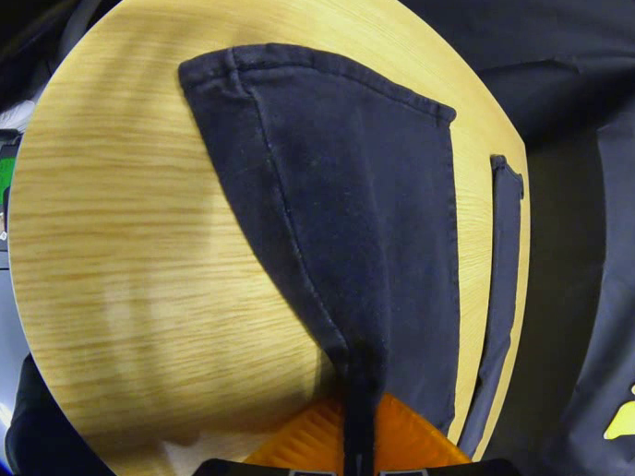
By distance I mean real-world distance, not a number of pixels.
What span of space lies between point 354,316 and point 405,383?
8.5 centimetres

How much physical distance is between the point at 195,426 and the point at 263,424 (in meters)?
0.030

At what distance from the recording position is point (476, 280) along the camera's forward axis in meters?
0.248

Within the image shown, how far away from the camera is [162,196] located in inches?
2.90

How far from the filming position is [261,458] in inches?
2.64

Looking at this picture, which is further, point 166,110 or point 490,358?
point 490,358

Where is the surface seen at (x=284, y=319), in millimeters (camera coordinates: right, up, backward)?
(-12, -33, -103)

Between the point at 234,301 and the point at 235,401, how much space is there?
0.136ft

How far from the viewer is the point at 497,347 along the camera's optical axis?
1.036ft

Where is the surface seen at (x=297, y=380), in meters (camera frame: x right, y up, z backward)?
(-0.010, -0.064, -0.105)

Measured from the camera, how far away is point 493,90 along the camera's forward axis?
1.782ft

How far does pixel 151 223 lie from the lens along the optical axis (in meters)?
0.072

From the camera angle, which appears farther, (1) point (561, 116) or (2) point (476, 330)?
(1) point (561, 116)

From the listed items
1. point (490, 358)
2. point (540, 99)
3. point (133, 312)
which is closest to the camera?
point (133, 312)

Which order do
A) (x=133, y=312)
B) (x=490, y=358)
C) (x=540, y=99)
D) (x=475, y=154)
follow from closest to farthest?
(x=133, y=312)
(x=475, y=154)
(x=490, y=358)
(x=540, y=99)

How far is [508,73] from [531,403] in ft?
3.078

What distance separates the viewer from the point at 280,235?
3.80 inches

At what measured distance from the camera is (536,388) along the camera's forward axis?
480 millimetres

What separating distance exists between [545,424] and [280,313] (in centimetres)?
83.3

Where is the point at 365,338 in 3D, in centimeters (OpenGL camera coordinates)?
(2.0, -4.8, -11.7)

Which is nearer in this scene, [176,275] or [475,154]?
[176,275]

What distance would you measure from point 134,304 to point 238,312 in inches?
1.36

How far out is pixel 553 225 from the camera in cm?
49.0
